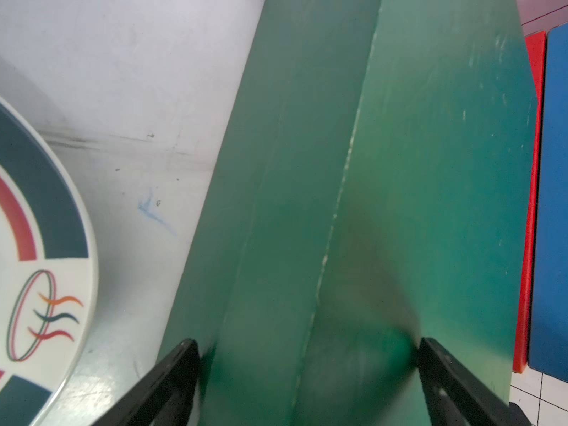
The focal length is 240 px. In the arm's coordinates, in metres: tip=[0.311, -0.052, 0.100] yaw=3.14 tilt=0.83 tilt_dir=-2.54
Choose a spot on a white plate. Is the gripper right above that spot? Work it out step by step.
White plate: at (22, 238)
Spot straight below the gripper: (299, 348)
Offset right in the image ≈ -0.081 m
Offset up in the image ≈ 0.042 m
Image right, in the arm's axes = (cos(yaw), sin(yaw)) = (cos(3.14), sin(3.14)) = (-1.000, 0.002)
Image up, in the arm's axes = (-sin(yaw), cos(yaw)) = (-0.002, -1.000)
Move = offset right × image right + offset up × image up = -0.081 × (-1.000, 0.002) + 0.042 × (-0.002, -1.000) = (0.081, -0.042) m
Goal = tip + move = (0.311, -0.052) + (0.081, -0.042) = (0.392, -0.094) m
Distance to move = √(0.081² + (-0.042)²) = 0.091 m
Lined up (within 0.02 m)? 0.091 ≥ 0.02, so no
